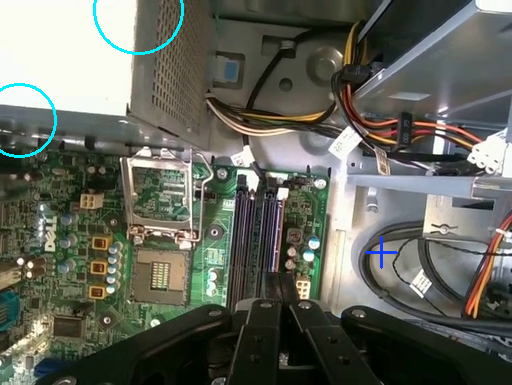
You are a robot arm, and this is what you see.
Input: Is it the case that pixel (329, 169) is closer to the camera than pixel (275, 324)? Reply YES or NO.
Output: NO
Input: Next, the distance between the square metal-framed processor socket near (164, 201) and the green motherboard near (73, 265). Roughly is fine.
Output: approx 8 cm
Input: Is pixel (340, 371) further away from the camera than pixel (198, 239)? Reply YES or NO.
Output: NO
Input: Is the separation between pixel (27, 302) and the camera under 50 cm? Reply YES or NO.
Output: YES
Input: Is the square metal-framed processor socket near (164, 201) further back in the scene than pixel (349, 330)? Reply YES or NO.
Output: YES
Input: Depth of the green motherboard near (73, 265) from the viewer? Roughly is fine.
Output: Close to 23 cm.
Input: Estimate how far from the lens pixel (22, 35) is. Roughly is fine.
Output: It's roughly 9 cm from the lens.
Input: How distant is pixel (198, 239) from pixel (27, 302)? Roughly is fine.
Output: That's roughly 14 cm.
